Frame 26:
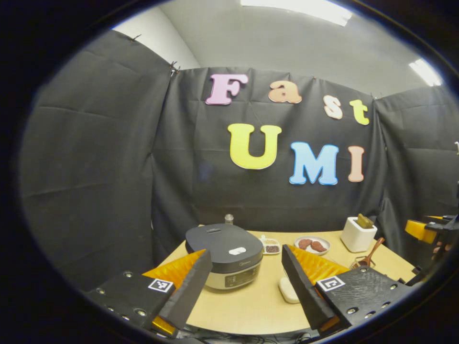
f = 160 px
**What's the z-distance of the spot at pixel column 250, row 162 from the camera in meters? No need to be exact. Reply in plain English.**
About 0.98 m.

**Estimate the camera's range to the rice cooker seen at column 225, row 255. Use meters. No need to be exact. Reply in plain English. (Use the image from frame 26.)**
0.38 m.

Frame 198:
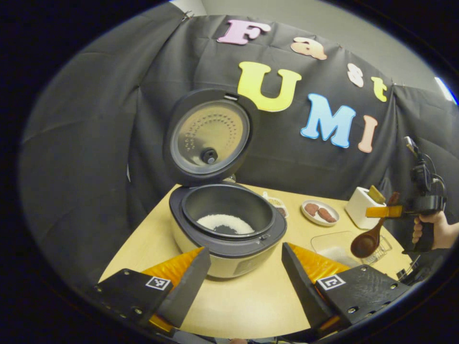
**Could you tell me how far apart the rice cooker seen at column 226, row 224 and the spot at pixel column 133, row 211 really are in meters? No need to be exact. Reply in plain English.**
I get 0.73 m.

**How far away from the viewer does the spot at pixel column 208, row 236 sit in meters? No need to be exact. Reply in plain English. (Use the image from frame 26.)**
That's 0.50 m.

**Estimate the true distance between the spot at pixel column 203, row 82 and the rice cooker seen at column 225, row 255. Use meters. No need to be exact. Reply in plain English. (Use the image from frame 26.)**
Looks like 1.25 m.

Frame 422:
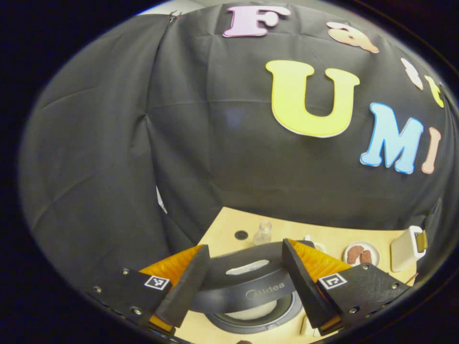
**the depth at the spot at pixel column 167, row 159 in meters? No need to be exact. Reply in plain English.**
Somewhere near 0.69 m.

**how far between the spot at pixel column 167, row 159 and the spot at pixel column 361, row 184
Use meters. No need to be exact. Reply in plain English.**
Estimated: 0.91 m.

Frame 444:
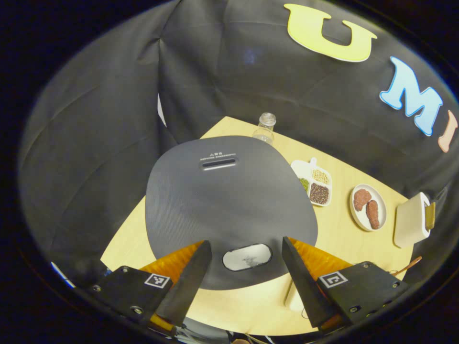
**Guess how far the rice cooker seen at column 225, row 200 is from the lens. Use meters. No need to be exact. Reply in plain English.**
About 0.19 m from the camera.

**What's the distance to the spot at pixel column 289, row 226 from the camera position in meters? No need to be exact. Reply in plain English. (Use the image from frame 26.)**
Roughly 0.96 m.

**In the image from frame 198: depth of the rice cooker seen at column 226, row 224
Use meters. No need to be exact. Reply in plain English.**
Maybe 0.41 m.

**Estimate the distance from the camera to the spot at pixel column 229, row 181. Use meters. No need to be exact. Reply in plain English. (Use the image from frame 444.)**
0.20 m or so.

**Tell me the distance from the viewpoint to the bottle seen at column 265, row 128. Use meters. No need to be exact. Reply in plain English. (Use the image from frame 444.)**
I'd say 0.36 m.

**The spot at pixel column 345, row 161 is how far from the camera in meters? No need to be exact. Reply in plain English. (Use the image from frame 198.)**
Close to 0.81 m.

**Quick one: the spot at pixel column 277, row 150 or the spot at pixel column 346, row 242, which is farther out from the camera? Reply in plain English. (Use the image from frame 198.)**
The spot at pixel column 277, row 150 sits farther back.

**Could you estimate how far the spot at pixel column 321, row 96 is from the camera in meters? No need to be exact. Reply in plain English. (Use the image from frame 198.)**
Estimated at 0.66 m.

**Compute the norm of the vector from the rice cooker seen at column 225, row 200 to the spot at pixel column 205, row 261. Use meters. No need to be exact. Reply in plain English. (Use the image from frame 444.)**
Around 0.09 m, point to point.

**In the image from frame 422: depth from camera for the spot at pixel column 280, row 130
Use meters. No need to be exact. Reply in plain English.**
The spot at pixel column 280, row 130 sits about 0.51 m away.

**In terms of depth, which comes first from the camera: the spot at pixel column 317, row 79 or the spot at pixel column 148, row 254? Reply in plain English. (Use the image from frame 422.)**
The spot at pixel column 317, row 79 is nearer the lens.

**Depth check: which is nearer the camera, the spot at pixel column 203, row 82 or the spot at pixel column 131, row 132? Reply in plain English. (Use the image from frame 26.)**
The spot at pixel column 131, row 132 is nearer the lens.

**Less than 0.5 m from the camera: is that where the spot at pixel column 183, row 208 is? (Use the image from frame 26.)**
No.

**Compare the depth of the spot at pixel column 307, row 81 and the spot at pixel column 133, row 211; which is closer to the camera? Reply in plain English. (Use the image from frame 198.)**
The nearer one is the spot at pixel column 307, row 81.

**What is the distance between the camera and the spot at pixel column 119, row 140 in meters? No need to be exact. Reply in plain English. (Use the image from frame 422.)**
Approximately 0.51 m.

